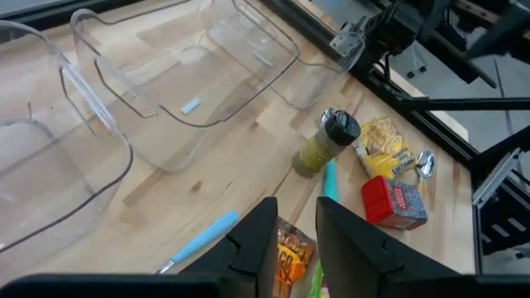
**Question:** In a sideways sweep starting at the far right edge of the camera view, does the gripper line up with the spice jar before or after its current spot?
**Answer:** before

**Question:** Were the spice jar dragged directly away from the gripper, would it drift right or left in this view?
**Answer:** right

